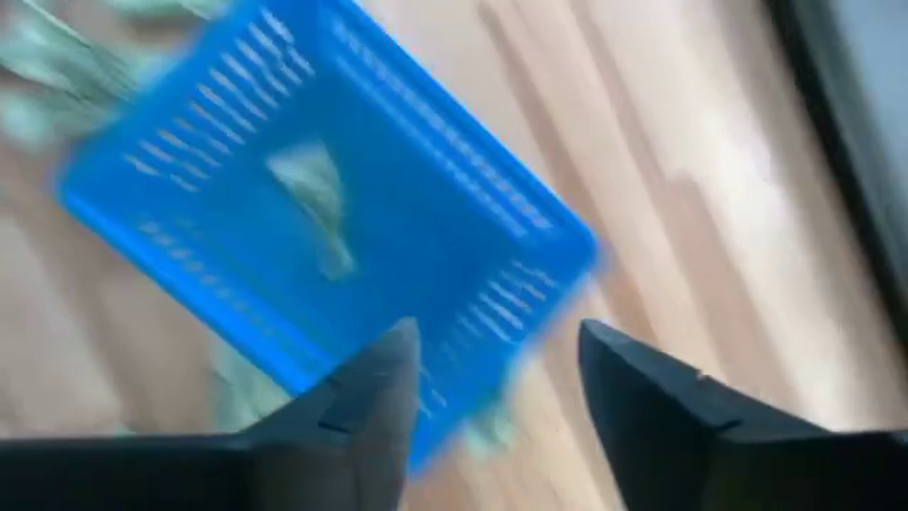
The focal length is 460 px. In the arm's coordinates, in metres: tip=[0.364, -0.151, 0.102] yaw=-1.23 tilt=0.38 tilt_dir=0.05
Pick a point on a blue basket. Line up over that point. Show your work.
Blue basket: at (474, 250)
Going straight down, the gripper lands at: (459, 298)
Offset right in the picture: about 0.007 m
Offset up in the picture: about 0.022 m
Picture right, in the arm's axes = (cos(yaw), sin(yaw)) = (cos(-1.23), sin(-1.23)) = (0.334, -0.942)
Picture up, in the arm's axes = (-sin(yaw), cos(yaw)) = (0.942, 0.334)
Move = offset right * picture right + offset up * picture up = 0.007 * (0.334, -0.942) + 0.022 * (0.942, 0.334) = (0.023, 0.001) m
New position = tip + move = (0.364, -0.151) + (0.023, 0.001) = (0.387, -0.150) m
Length of the move = sqrt(0.023^2 + 0.001^2) = 0.023 m
Lined up already (within 0.02 m)? 0.023 >= 0.02, so no
